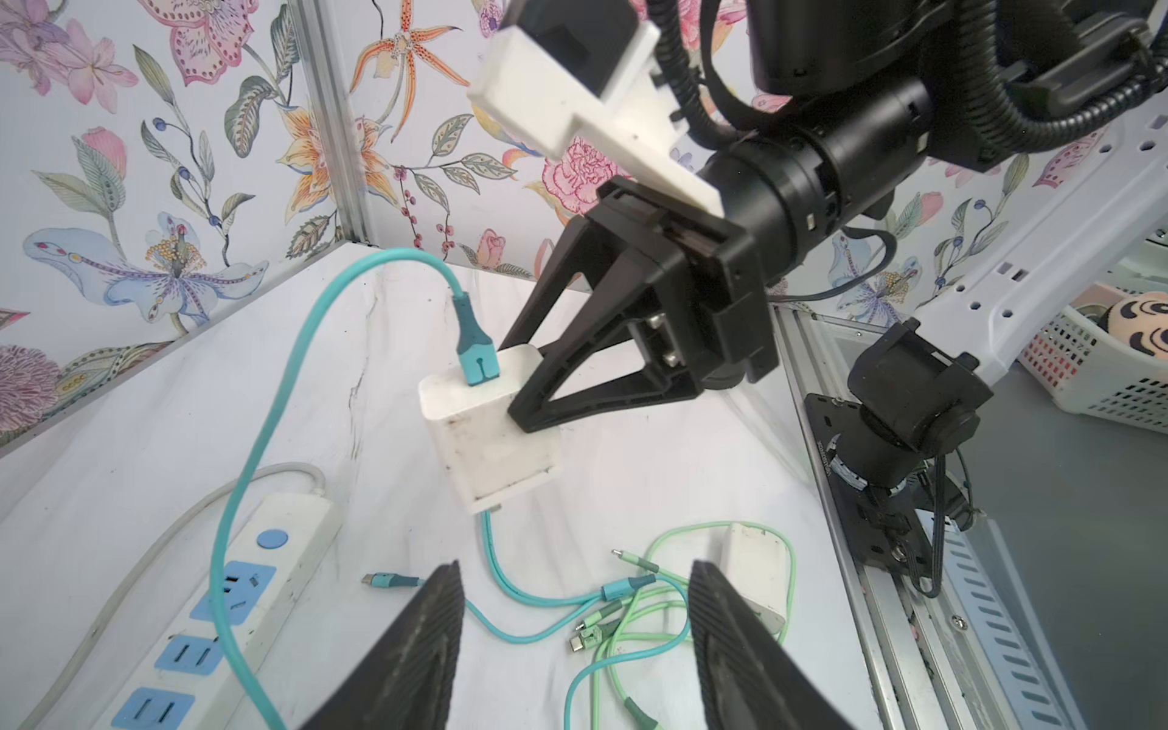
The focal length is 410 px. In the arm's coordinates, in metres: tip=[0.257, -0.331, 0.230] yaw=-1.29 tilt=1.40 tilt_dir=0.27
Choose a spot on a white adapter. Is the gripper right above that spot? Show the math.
White adapter: pixel (496, 460)
Spot straight below the gripper: below the picture
Gap right in the picture ≈ -0.031 m
Gap up in the picture ≈ 0.066 m
Picture right, in the arm's axes = (cos(yaw), sin(yaw)) = (cos(-1.29), sin(-1.29)) = (0.277, -0.961)
Picture up, in the arm's axes = (-sin(yaw), cos(yaw)) = (0.961, 0.277)
Move = gap right × picture right + gap up × picture up = -0.031 × (0.277, -0.961) + 0.066 × (0.961, 0.277) = (0.055, 0.048) m
Goal = tip + move = (0.257, -0.331) + (0.055, 0.048) = (0.312, -0.283) m
Distance to move = √(0.055² + 0.048²) = 0.073 m
Lined up (within 0.02 m)? 0.073 ≥ 0.02, so no
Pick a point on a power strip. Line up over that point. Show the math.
Power strip: pixel (180, 693)
Spot straight below the gripper: below the picture
Gap right in the picture ≈ -0.197 m
Gap up in the picture ≈ 0.028 m
Picture right, in the arm's axes = (cos(yaw), sin(yaw)) = (cos(-1.29), sin(-1.29)) = (0.277, -0.961)
Picture up, in the arm's axes = (-sin(yaw), cos(yaw)) = (0.961, 0.277)
Move = gap right × picture right + gap up × picture up = -0.197 × (0.277, -0.961) + 0.028 × (0.961, 0.277) = (-0.028, 0.197) m
Goal = tip + move = (0.257, -0.331) + (-0.028, 0.197) = (0.229, -0.134) m
Distance to move = √((-0.028)² + 0.197²) = 0.199 m
Lined up to begin with (within 0.02 m)? 0.199 ≥ 0.02, so no
